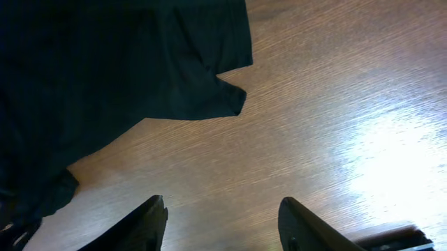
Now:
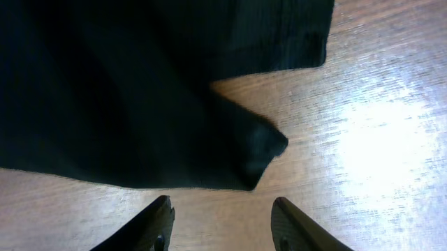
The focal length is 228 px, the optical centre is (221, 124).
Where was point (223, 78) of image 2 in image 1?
[221, 73]
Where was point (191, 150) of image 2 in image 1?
[212, 101]
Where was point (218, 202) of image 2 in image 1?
[225, 132]
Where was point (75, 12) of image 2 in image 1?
[172, 56]
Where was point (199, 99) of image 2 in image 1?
[213, 81]
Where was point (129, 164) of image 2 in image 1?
[188, 110]
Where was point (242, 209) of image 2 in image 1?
[236, 134]
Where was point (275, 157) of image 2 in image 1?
[246, 104]
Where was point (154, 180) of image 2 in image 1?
[197, 117]
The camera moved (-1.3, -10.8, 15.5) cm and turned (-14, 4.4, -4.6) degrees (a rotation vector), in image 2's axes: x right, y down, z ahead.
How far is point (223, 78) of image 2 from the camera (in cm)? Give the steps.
Match in image 1: (221, 73)
Lens distortion: small
Corrected for the turn = (221, 73) rotated by (14, -4.4, 4.6) degrees = (209, 9)
Disparity in y = 9 - 78 = -69 px
Pixels from centre = 9 - 124 = -115 px
Depth = (focal length · move down - pixels from centre · move ahead) / disparity = (228 · (-10.8) - (-115) · 15.5) / (-69) = (-2462.4 - (-1782.5)) / (-69) = -679.9 / (-69) = 9.9 cm
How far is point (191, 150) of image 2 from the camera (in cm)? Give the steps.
Match in image 1: (212, 101)
Lens distortion: small
Corrected for the turn = (212, 101) rotated by (14, -4.4, 4.6) degrees = (198, 40)
Disparity in y = 40 - 150 = -110 px
Pixels from centre = 40 - 124 = -84 px
Depth = (focal length · move down - pixels from centre · move ahead) / disparity = (228 · (-10.8) - (-84) · 15.5) / (-110) = (-2462.4 - (-1302)) / (-110) = -1160.4 / (-110) = 10.5 cm
